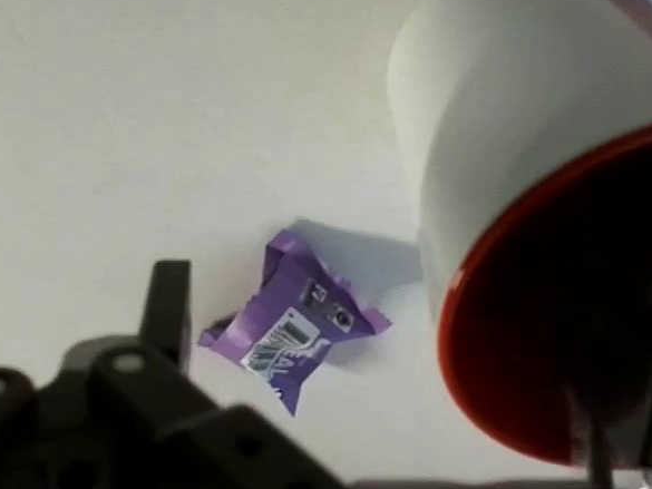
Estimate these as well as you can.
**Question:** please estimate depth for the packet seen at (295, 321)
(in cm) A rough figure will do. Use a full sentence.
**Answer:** From where the picture was taken, the packet seen at (295, 321) is about 27 cm away.

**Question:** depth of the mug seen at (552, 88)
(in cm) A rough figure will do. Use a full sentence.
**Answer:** The distance between the lens and the mug seen at (552, 88) is 16 cm.

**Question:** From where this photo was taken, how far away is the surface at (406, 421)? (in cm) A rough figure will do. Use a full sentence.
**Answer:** Measured from the camera, the surface at (406, 421) is 35 cm away.

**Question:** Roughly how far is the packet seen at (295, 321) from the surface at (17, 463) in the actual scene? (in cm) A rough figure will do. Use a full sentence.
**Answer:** Going straight from the packet seen at (295, 321) to the surface at (17, 463) covers 17 cm.

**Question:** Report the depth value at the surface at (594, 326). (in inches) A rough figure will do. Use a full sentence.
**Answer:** Along the camera's viewing axis, the surface at (594, 326) is 6 in out.

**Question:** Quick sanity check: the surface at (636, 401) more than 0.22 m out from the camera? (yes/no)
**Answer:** No

